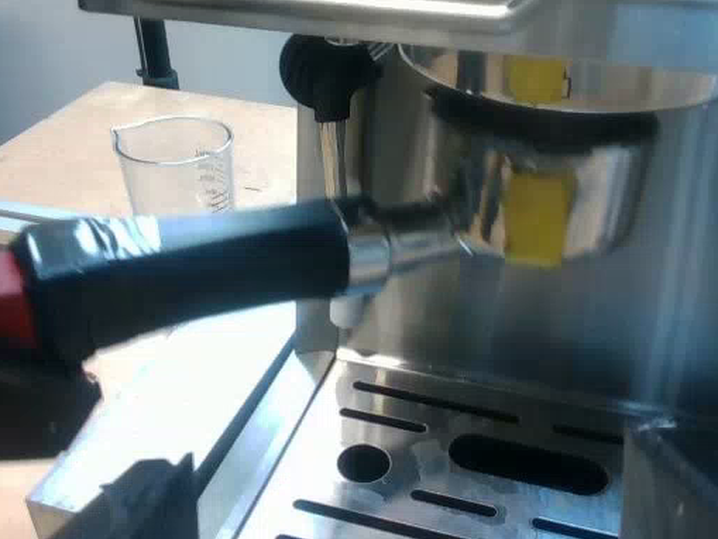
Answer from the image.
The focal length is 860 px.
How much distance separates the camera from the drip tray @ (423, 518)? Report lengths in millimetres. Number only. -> 283
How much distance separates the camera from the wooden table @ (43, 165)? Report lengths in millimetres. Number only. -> 644
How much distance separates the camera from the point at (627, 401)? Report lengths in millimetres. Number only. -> 324
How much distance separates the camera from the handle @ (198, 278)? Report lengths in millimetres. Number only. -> 194
